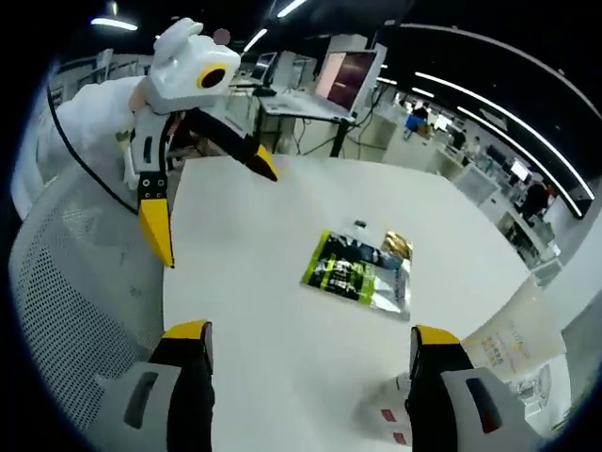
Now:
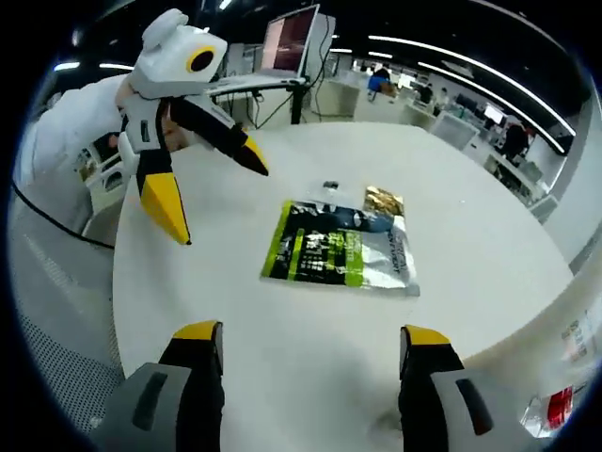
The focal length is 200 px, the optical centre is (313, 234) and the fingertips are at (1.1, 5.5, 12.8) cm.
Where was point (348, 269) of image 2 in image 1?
[362, 291]
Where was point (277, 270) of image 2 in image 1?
[313, 281]
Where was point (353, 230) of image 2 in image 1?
[371, 263]
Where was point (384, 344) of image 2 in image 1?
[379, 353]
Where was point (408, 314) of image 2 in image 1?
[400, 333]
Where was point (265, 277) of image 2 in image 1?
[304, 284]
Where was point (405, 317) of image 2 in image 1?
[399, 333]
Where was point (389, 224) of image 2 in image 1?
[398, 264]
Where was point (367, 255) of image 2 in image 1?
[377, 284]
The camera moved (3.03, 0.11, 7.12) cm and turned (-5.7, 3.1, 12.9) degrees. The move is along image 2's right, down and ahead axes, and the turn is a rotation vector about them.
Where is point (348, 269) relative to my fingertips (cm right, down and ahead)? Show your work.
Match in image 1: (362, 291)
Lens distortion: too large to triangulate
Depth ≈ 19.1 cm
Right of the camera = (x - centre x) · depth / focal length = (348 - 313) · 19.1 / 200 = 3.3 cm
Down from the camera = (y - centre y) · depth / focal length = (269 - 234) · 19.1 / 200 = 3.3 cm
From the fingertips = (right, down, depth) - fingertips = (3.3, 3.3, 19.1) - (1.1, 5.5, 12.8) = (2.2, -2.2, 6.3) cm
Between the fingers? no
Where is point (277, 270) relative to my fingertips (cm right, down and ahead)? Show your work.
Match in image 1: (313, 281)
Lens distortion: small
With the camera's turn undone = (313, 281) rotated by (5.7, -3.1, -12.9) degrees = (310, 261)
Shift in x = 310 - 277 = 33 px
Pixels from centre = 310 - 313 = -3 px
Depth = (focal length · move right - pixels from centre · move ahead) / shift = (200 · 3.03 - (-3) · 7.12) / 33 = (606 - (-21.36)) / 33 = 627.36 / 33 = 19.0 cm
Right of the camera = (x - centre x) · depth / focal length = (277 - 313) · 19.0 / 200 = -3.4 cm
Down from the camera = (y - centre y) · depth / focal length = (270 - 234) · 19.0 / 200 = 3.4 cm
From the fingertips = (right, down, depth) - fingertips = (-3.4, 3.4, 19.0) - (1.1, 5.5, 12.8) = (-4.5, -2.1, 6.2) cm
Between the fingers? no
